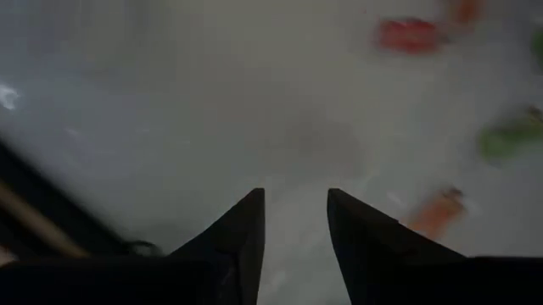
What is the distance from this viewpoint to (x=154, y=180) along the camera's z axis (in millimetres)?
262

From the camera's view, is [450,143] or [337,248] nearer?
[337,248]

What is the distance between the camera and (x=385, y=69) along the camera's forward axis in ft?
0.758

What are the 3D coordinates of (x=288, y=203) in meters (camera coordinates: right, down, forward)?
(0.013, 0.045, 0.251)

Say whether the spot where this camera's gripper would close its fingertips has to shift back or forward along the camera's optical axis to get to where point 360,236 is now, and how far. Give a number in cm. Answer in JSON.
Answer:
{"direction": "back", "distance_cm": 3.4}

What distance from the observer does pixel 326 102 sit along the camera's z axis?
9.40 inches

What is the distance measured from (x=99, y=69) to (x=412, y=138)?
0.956 ft

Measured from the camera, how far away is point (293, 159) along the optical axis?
0.246 meters

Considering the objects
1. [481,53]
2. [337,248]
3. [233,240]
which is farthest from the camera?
[481,53]

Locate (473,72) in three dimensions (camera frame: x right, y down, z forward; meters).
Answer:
(0.165, -0.068, 0.224)

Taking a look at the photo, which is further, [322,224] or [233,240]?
[322,224]

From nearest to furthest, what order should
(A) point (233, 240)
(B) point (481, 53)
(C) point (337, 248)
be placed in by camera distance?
(A) point (233, 240), (C) point (337, 248), (B) point (481, 53)

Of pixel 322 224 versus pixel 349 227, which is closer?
pixel 349 227

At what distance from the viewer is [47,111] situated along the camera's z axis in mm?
266

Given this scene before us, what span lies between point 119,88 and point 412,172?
27.7 centimetres

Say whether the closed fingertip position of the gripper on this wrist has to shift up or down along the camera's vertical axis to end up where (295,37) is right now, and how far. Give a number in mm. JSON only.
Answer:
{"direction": "up", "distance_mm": 120}

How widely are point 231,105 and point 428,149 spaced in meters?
0.176

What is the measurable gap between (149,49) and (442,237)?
1.024ft

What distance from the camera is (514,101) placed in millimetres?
223

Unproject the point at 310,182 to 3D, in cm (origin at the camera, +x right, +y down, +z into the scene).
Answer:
(3.3, 2.5, 24.7)

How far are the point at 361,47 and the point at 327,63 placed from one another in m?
0.030

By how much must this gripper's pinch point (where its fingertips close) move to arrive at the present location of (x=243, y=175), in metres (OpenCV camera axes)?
(-0.037, 0.000, 0.143)

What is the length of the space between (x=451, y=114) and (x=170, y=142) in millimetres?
248

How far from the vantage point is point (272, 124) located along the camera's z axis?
24.5cm

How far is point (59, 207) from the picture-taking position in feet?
0.872

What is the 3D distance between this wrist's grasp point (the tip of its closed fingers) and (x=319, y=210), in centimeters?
14.6

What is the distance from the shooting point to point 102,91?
0.258 metres
